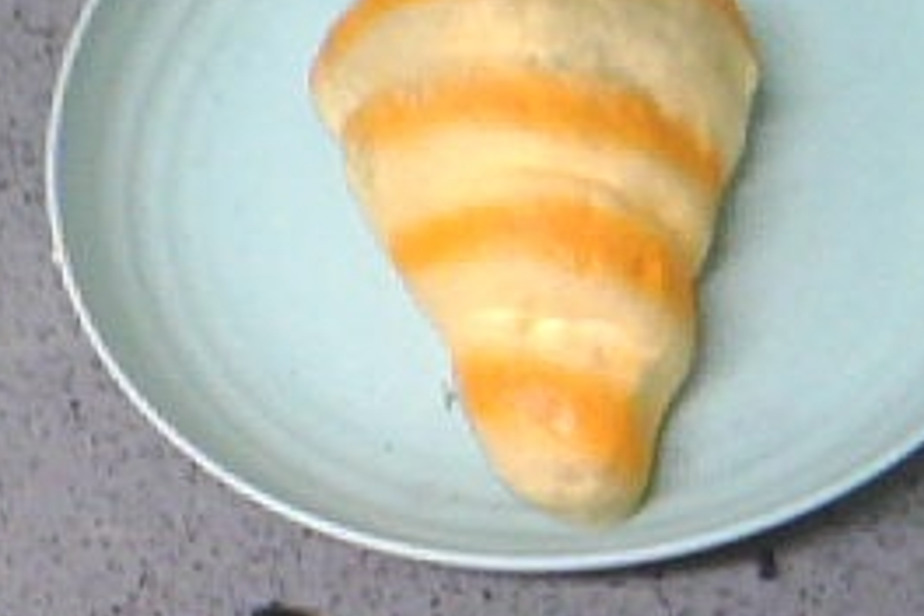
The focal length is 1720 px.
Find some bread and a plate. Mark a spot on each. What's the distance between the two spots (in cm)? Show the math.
Bread: pixel (533, 92), depth ≈ 30.5 cm
Plate: pixel (908, 211), depth ≈ 32.3 cm
Difference in the image plane ≈ 7.6 cm
Depth difference = 32.3 − 30.5 = 1.8 cm
Total distance = √(difference in the image plane² + depth difference²) = √(7.6² + 1.8²) = 7.8 cm
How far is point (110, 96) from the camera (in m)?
0.368
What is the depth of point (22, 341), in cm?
36.3
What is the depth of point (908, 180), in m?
0.326
